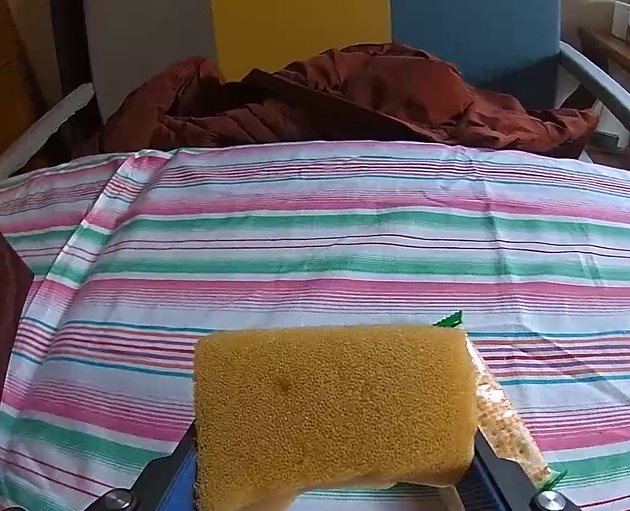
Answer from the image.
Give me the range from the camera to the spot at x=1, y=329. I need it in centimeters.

Around 22.9 cm

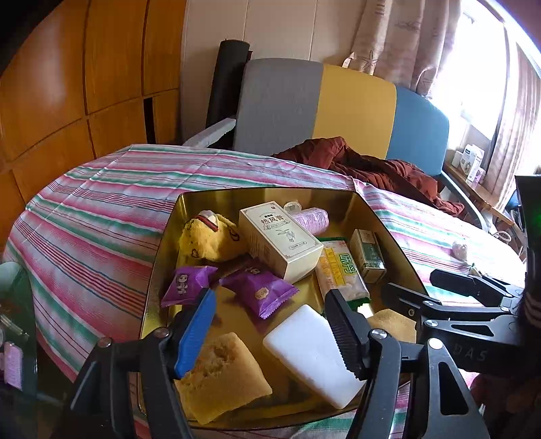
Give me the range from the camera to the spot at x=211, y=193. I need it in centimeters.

Around 28.3 cm

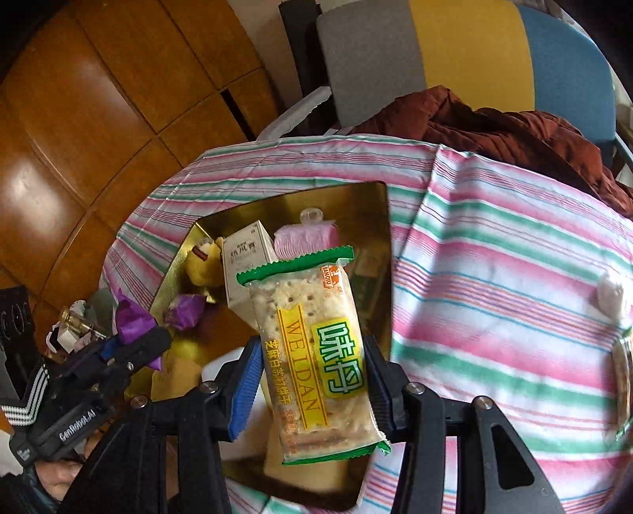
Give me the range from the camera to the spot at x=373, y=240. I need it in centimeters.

Around 25.0 cm

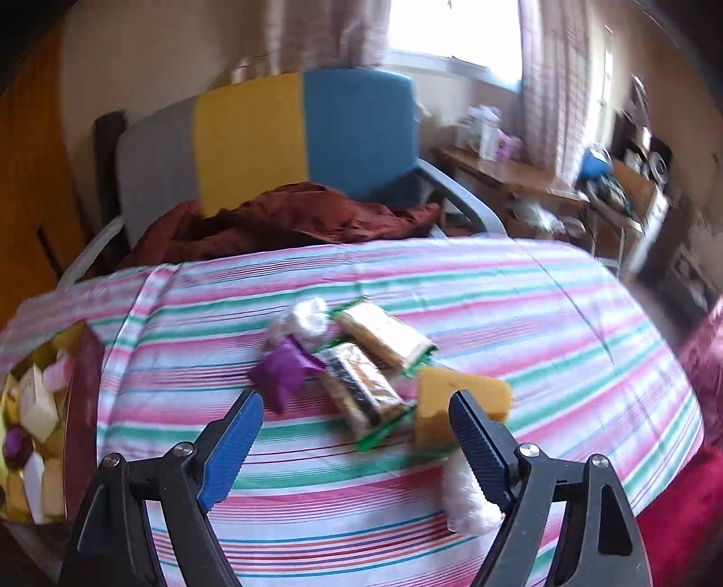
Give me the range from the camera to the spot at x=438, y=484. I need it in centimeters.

Around 18.6 cm

